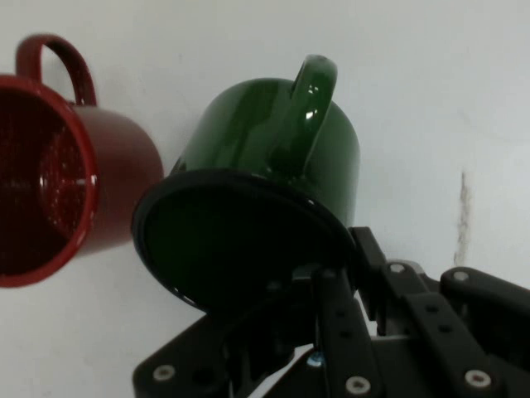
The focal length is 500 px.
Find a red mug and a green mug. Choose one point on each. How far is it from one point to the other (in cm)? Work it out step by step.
Red mug: pixel (85, 148), depth ≈ 21.4 cm
Green mug: pixel (252, 206), depth ≈ 22.4 cm
Gap in the image plane ≈ 7.5 cm
Depth gap = 22.4 - 21.4 = 1.0 cm
Straight-line distance = sqrt(gap in the image plane^2 + depth gap^2) = sqrt(7.5^2 + 1.0^2) = 7.6 cm
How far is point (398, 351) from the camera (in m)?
0.11
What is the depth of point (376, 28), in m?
0.28
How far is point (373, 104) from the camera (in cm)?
27.5
